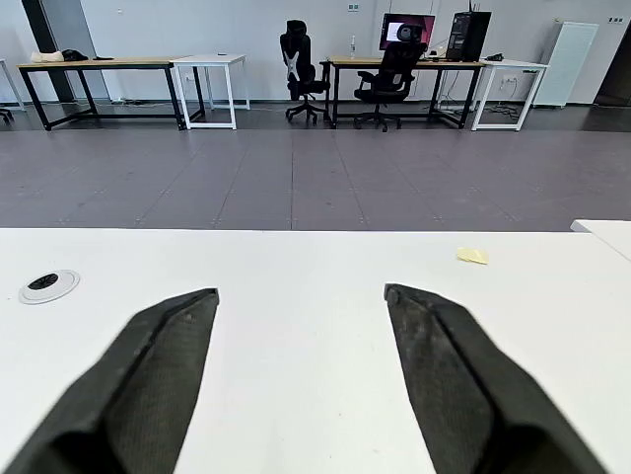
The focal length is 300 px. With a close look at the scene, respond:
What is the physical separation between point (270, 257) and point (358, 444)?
23.3 cm

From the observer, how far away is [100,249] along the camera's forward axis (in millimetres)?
398

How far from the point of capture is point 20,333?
0.294m

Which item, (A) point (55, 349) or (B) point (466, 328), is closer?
(B) point (466, 328)

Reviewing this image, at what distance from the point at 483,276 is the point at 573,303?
89 millimetres

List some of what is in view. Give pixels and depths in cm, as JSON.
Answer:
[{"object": "yellow note", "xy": [472, 256], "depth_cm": 38.5}]

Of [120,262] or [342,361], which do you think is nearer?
[342,361]

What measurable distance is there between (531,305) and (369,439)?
0.765 feet

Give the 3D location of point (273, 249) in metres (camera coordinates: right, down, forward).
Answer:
(-0.048, -0.020, 0.395)

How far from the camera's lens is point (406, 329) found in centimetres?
8.5

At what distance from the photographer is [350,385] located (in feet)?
0.814

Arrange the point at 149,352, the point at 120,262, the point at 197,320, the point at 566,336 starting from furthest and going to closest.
the point at 120,262
the point at 566,336
the point at 197,320
the point at 149,352

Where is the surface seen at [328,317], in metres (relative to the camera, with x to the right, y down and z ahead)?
(0.019, 0.054, 0.305)

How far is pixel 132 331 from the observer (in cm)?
6.6

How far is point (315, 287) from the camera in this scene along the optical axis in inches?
13.32

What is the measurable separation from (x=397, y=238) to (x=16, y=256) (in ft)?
1.659

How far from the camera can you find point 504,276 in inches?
14.03

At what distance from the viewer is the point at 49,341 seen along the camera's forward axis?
0.286m
